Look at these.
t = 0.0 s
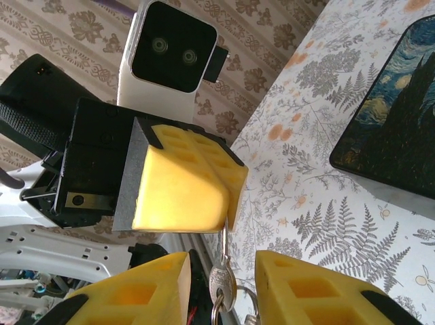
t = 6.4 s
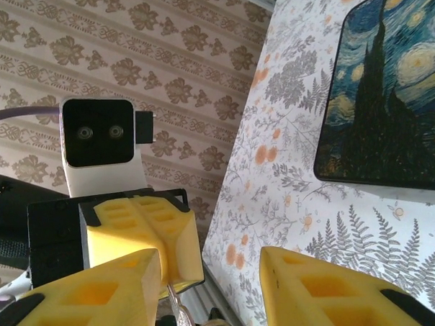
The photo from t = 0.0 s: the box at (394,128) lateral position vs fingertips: Right: 0.154 meters.
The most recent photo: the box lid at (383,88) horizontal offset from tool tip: Right: 0.139 meters.
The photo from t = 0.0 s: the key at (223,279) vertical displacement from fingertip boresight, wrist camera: Down: 0.006 meters.
